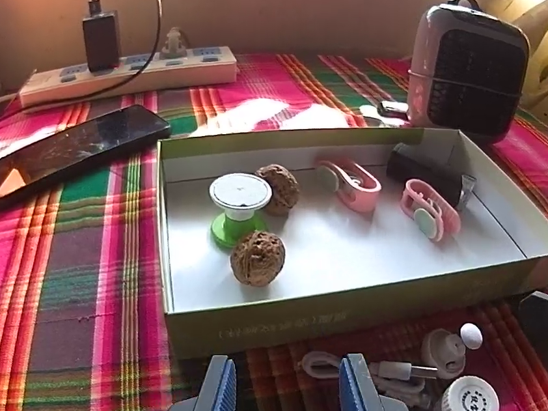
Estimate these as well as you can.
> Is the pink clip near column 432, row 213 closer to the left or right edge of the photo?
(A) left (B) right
B
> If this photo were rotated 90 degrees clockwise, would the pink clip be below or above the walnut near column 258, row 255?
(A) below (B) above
A
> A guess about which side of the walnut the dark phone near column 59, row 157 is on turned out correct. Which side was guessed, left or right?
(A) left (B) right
A
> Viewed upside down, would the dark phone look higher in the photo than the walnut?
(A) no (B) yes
A
